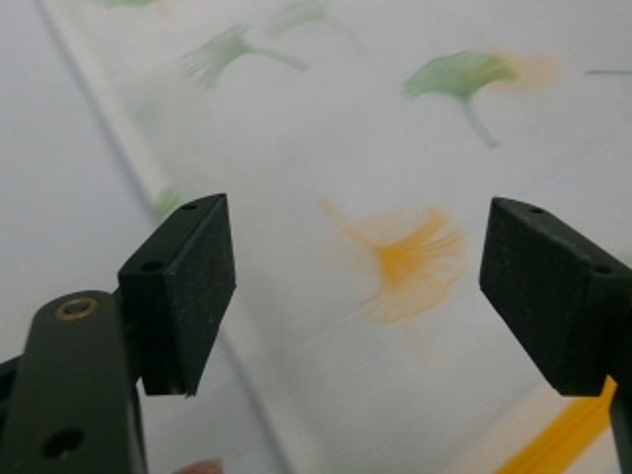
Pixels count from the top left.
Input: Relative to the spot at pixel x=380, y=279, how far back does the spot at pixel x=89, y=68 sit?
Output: Depth difference is 6.3 centimeters.
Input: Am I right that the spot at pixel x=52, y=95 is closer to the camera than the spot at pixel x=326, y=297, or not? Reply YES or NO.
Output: NO
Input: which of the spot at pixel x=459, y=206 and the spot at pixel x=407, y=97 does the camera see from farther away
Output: I think the spot at pixel x=407, y=97.
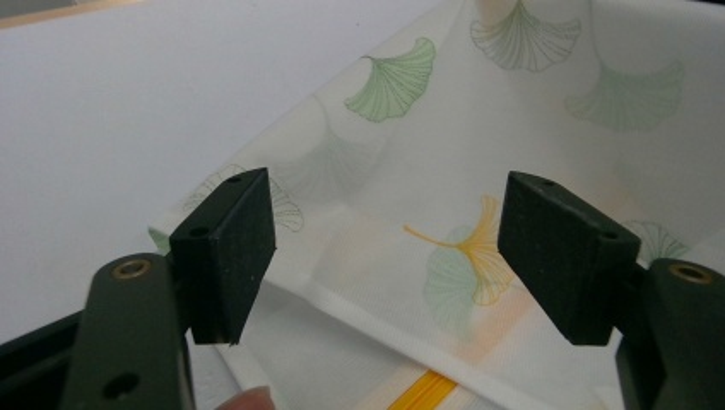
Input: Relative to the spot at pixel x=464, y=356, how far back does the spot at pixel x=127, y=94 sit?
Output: Depth difference is 9.3 centimeters.
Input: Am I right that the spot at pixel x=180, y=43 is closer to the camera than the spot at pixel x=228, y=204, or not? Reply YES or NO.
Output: NO
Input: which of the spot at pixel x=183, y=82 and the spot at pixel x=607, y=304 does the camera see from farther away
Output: I think the spot at pixel x=183, y=82.
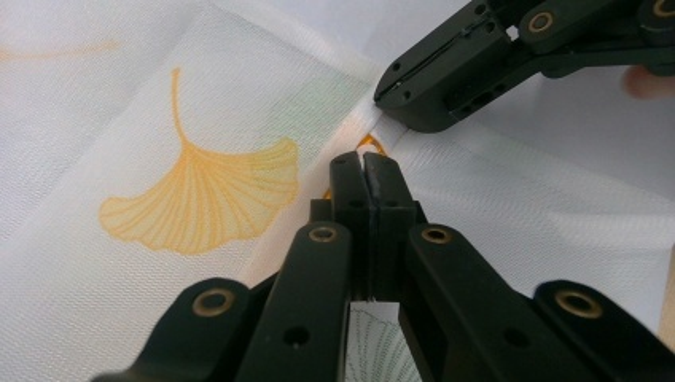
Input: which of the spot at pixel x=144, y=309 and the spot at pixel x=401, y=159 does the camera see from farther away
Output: I think the spot at pixel x=401, y=159.
